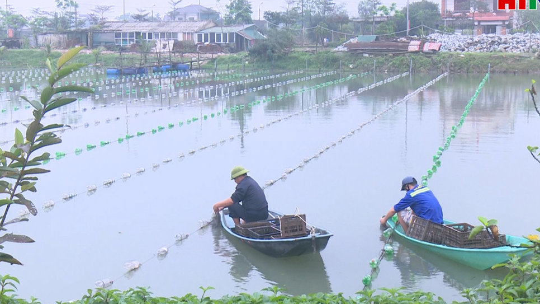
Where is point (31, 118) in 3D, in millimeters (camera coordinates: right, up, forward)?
(-7270, 1021, 21346)

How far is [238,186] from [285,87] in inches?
998

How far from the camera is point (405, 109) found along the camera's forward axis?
2372cm

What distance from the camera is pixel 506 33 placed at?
176ft

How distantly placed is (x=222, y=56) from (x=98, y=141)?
33.6 meters

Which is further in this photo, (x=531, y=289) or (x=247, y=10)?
(x=247, y=10)

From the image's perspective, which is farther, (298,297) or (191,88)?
(191,88)

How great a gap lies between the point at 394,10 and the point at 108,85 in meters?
30.6

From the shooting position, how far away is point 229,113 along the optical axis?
2320 centimetres

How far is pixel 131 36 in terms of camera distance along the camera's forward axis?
58.4 metres

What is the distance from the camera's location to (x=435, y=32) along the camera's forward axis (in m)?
53.7

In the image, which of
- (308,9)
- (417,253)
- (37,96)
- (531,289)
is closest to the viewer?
(531,289)

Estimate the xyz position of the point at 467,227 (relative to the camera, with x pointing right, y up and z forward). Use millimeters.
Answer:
(2335, -885, 8302)

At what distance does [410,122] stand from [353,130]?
2.25 metres

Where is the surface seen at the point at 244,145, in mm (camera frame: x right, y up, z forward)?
(-605, 147, 16702)

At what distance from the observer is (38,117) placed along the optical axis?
3.91 m

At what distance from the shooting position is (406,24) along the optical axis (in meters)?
54.9

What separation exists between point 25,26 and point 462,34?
43934 millimetres

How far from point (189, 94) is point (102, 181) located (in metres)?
17.6

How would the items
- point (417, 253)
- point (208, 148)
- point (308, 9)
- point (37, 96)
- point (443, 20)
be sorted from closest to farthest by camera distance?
1. point (417, 253)
2. point (208, 148)
3. point (37, 96)
4. point (443, 20)
5. point (308, 9)

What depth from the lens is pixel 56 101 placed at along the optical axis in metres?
3.89

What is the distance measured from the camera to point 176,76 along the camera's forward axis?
41.8m

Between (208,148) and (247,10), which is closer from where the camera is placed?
(208,148)
